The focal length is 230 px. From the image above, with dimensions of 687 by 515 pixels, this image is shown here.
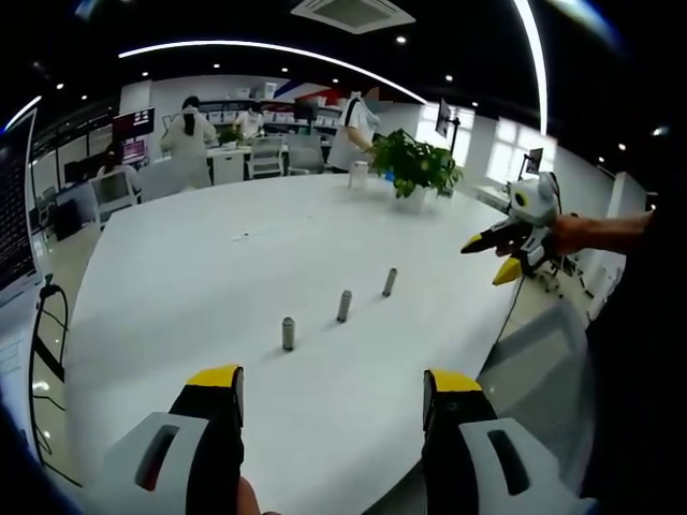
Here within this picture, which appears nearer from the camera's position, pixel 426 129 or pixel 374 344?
pixel 374 344

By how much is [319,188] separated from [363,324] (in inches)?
32.61

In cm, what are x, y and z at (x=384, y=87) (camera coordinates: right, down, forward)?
(132.2, -508.3, 483.4)

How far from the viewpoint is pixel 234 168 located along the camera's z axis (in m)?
2.540

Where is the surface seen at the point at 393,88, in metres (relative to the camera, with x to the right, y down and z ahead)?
(1.520, -4.909, 4.673)

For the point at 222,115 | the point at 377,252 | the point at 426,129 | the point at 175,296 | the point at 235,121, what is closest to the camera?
the point at 175,296

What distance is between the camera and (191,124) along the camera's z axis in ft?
5.348

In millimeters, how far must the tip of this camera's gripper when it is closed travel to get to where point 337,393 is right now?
165

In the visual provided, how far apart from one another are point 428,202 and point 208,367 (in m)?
1.209

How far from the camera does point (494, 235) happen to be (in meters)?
0.296

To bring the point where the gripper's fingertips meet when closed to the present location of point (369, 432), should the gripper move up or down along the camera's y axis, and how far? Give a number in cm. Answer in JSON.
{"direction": "down", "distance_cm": 13.0}

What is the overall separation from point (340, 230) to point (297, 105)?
4082mm

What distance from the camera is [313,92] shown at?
4980mm

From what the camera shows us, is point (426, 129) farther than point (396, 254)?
Yes

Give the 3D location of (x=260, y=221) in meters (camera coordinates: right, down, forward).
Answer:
(-0.230, -0.135, 0.636)

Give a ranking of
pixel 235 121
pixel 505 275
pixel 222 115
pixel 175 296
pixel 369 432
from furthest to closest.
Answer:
pixel 222 115 → pixel 235 121 → pixel 175 296 → pixel 505 275 → pixel 369 432

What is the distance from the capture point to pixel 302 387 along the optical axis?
0.249m

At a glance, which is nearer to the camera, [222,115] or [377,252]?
[377,252]

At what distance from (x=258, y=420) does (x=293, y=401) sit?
1.93 inches

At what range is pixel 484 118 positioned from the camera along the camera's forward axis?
3.922 meters

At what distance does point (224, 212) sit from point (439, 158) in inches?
30.78

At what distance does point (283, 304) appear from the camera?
368mm

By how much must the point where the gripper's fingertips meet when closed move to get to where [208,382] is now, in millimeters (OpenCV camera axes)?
(-63, -6, -33)

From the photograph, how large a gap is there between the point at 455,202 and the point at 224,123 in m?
5.531

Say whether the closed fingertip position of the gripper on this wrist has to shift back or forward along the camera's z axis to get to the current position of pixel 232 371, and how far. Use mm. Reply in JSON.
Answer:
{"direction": "back", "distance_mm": 23}

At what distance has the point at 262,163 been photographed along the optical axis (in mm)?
2735

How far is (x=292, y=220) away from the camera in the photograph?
2.168 feet
